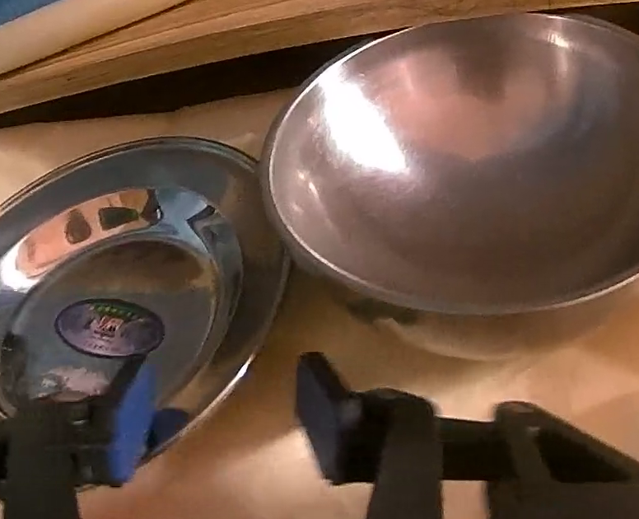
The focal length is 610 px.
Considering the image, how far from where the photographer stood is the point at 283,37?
20.1 cm

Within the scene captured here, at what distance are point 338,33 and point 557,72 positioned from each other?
0.075 m

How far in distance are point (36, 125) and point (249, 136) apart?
0.113 meters

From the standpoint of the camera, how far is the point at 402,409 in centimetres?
9.5

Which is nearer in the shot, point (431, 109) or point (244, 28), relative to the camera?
point (431, 109)

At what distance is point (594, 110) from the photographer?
160 mm

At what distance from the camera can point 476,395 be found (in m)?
0.156

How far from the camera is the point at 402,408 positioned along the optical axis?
96 mm

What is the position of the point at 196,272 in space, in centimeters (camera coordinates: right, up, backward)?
(-3.9, -0.4, -19.1)

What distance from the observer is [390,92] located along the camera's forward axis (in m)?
0.180

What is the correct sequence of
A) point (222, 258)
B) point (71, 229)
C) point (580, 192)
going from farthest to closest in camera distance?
point (71, 229) → point (222, 258) → point (580, 192)

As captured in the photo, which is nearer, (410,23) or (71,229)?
(410,23)

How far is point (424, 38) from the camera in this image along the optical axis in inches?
7.05

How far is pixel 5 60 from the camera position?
0.228 m

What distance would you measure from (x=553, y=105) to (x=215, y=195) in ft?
0.371

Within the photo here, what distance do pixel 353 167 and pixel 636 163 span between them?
82 mm

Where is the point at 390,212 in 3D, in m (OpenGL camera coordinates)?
(0.021, 0.013, -0.175)

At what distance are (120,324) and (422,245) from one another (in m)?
0.096

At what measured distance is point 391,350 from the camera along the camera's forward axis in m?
0.171

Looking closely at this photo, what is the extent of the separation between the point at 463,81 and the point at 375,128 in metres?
0.031

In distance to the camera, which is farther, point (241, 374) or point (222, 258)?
point (222, 258)

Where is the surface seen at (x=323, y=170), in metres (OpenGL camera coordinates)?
(0.001, 0.025, -0.171)

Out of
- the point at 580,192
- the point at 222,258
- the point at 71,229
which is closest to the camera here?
the point at 580,192
